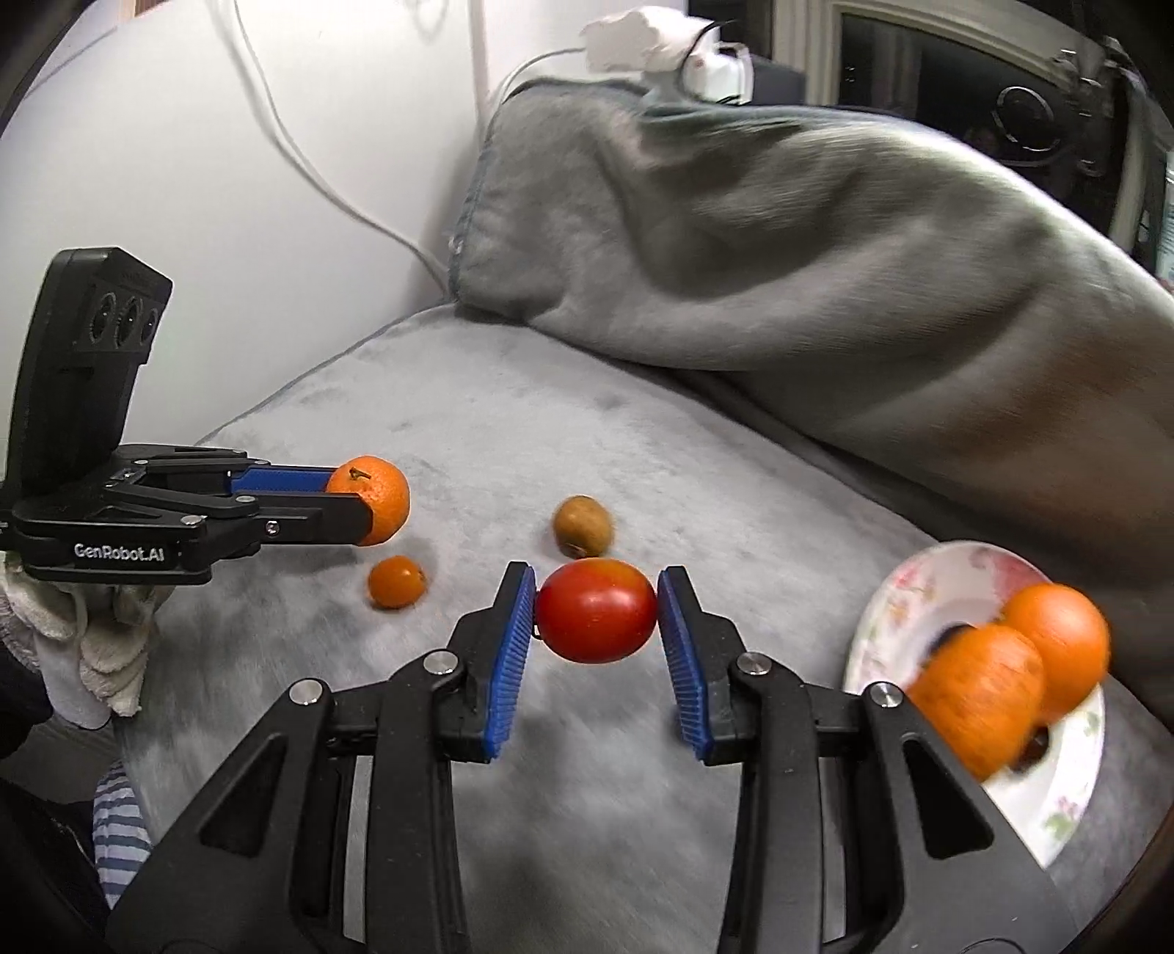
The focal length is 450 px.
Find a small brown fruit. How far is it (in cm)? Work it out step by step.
Pixel: (580, 521)
Edges: (553, 529), (611, 523)
Size in the image = √((611 - 553)² + (529 - 523)²) = 58 px
Actual size ≈ 2.7 cm
Distance = focal length · actual size / size in the image = 450 · 2.7 / 58 = 20.9 cm
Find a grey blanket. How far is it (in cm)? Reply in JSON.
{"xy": [878, 293], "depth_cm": 17.0}
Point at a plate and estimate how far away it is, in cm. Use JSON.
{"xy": [960, 581], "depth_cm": 16.2}
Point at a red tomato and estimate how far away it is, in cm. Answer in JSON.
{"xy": [596, 607], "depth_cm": 11.1}
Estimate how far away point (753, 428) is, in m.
0.276
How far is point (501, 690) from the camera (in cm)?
7.7
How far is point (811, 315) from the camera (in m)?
0.201
